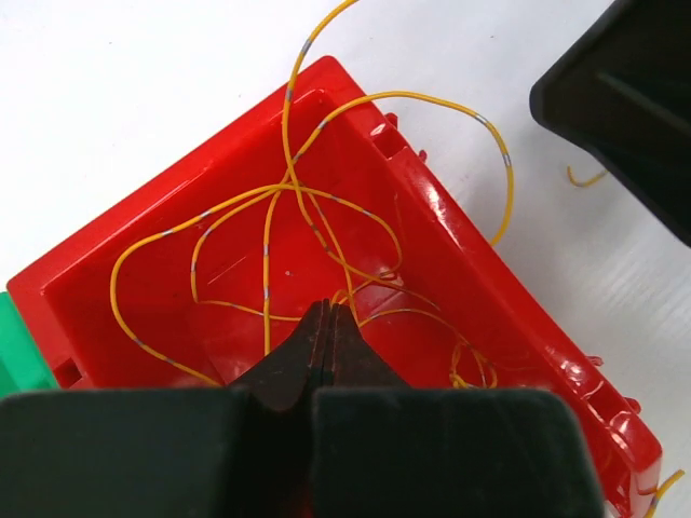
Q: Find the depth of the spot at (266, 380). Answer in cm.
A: 8.1 cm
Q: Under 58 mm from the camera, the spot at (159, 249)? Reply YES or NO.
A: NO
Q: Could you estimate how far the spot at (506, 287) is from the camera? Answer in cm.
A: 11.4 cm
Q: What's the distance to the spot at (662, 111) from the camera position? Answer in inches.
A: 4.0 in
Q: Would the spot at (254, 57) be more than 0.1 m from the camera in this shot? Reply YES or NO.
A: YES
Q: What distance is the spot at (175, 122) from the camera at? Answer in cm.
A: 21.6 cm
